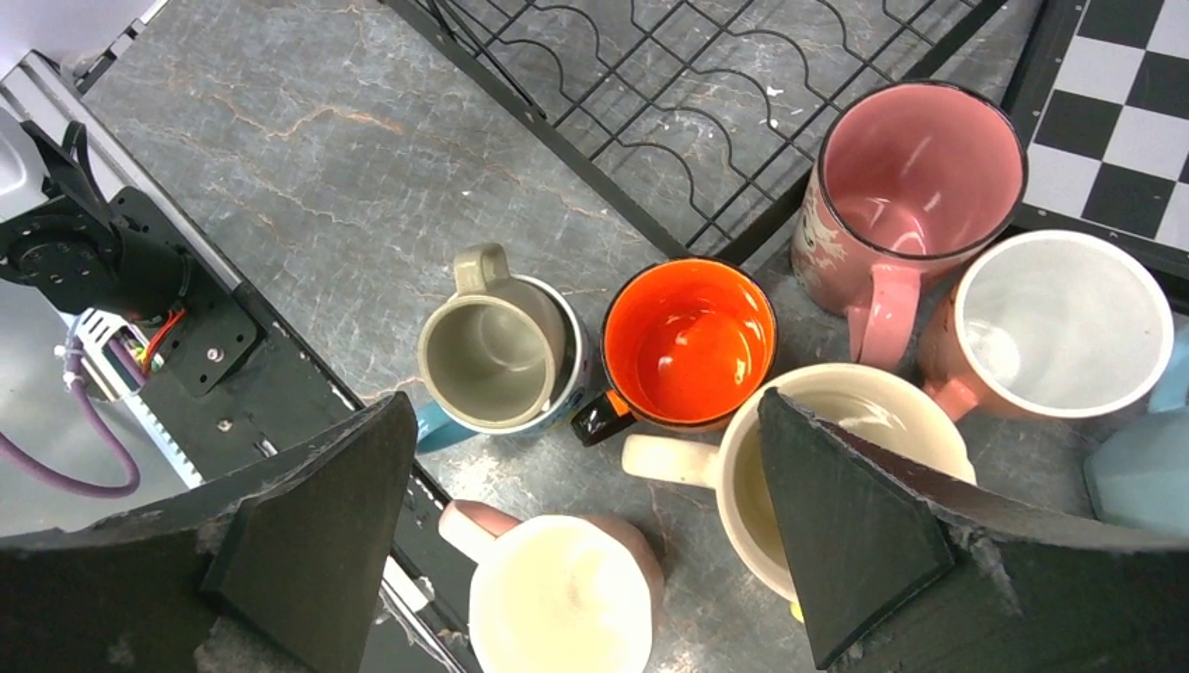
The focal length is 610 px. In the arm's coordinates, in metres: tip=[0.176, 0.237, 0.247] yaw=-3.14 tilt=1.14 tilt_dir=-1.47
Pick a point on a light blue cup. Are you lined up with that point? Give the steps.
Light blue cup: pixel (1137, 470)
Spot straight below the gripper: (643, 443)
Error right in the image ~ 0.216 m
Error up in the image ~ -0.011 m
Image right, in the arm's axes = (cos(yaw), sin(yaw)) = (cos(-3.14), sin(-3.14)) = (-1.000, -0.002)
Image up, in the arm's axes = (-sin(yaw), cos(yaw)) = (0.002, -1.000)
Move = error right * image right + error up * image up = 0.216 * (-1.000, -0.002) + (-0.011) * (0.002, -1.000) = (-0.216, 0.011) m
Goal = tip + move = (0.176, 0.237) + (-0.216, 0.011) = (-0.040, 0.248) m
Length of the move = sqrt((-0.216)**2 + 0.011**2) = 0.216 m
Lined up (within 0.02 m)? 0.216 >= 0.02, so no
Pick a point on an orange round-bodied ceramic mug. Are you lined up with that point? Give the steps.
Orange round-bodied ceramic mug: pixel (691, 318)
Spot straight below the gripper: (643, 443)
Error right in the image ~ 0.019 m
Error up in the image ~ 0.085 m
Image right, in the arm's axes = (cos(yaw), sin(yaw)) = (cos(-3.14), sin(-3.14)) = (-1.000, -0.002)
Image up, in the arm's axes = (-sin(yaw), cos(yaw)) = (0.002, -1.000)
Move = error right * image right + error up * image up = 0.019 * (-1.000, -0.002) + 0.085 * (0.002, -1.000) = (-0.019, -0.085) m
Goal = tip + move = (0.176, 0.237) + (-0.019, -0.085) = (0.157, 0.152) m
Length of the move = sqrt((-0.019)**2 + (-0.085)**2) = 0.087 m
Lined up (within 0.02 m)? 0.087 >= 0.02, so no
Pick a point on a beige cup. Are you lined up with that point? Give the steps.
Beige cup: pixel (567, 581)
Spot straight below the gripper: (643, 443)
Error right in the image ~ -0.039 m
Error up in the image ~ -0.061 m
Image right, in the arm's axes = (cos(yaw), sin(yaw)) = (cos(-3.14), sin(-3.14)) = (-1.000, -0.002)
Image up, in the arm's axes = (-sin(yaw), cos(yaw)) = (0.002, -1.000)
Move = error right * image right + error up * image up = -0.039 * (-1.000, -0.002) + (-0.061) * (0.002, -1.000) = (0.039, 0.061) m
Goal = tip + move = (0.176, 0.237) + (0.039, 0.061) = (0.215, 0.298) m
Length of the move = sqrt(0.039**2 + 0.061**2) = 0.072 m
Lined up (within 0.02 m)? 0.072 >= 0.02, so no
